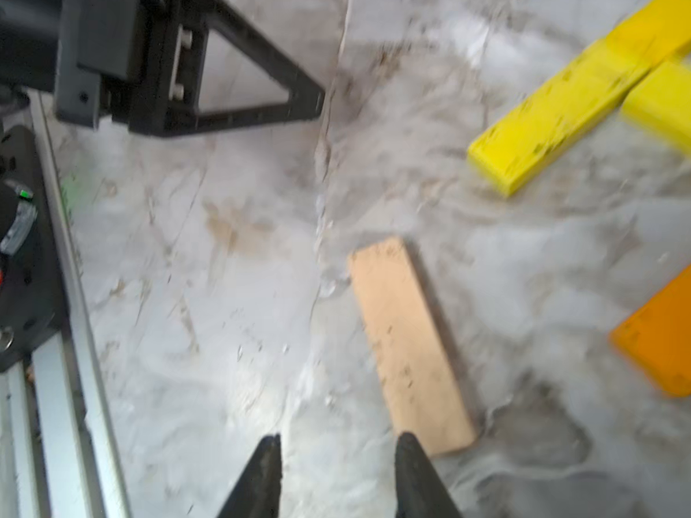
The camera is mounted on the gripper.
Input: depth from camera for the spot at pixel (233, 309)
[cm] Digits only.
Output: 21.7
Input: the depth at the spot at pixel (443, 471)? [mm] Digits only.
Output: 166
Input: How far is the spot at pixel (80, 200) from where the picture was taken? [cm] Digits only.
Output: 28.3
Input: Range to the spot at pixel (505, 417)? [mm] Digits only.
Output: 166
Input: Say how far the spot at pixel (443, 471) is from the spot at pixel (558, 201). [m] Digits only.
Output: 0.128
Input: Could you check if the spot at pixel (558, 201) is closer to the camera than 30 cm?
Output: yes
